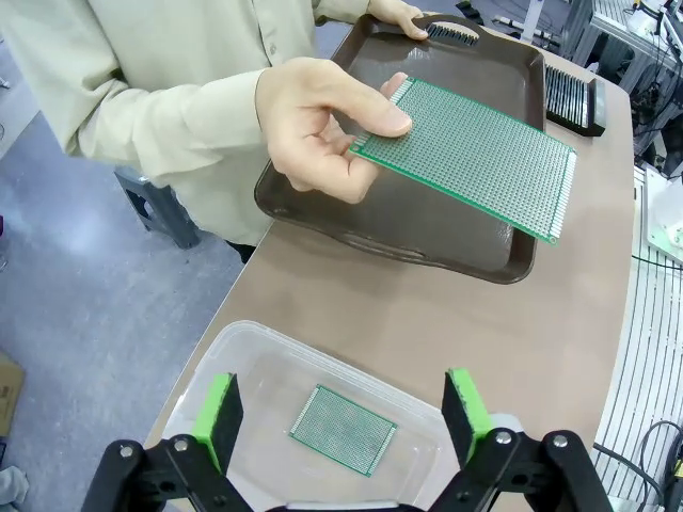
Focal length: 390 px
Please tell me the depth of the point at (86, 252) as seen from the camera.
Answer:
about 61.9 in
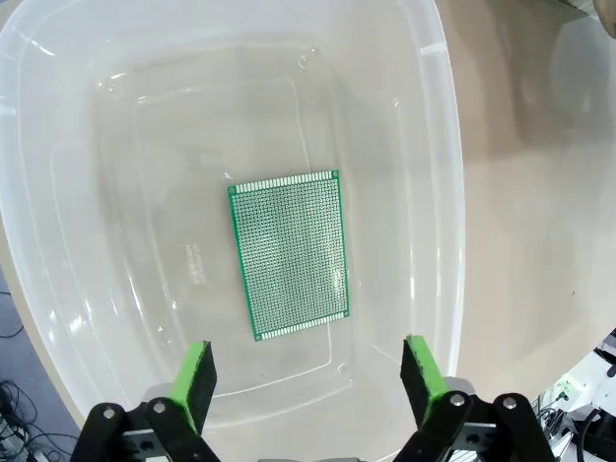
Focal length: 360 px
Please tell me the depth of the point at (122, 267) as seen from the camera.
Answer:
about 8.7 in
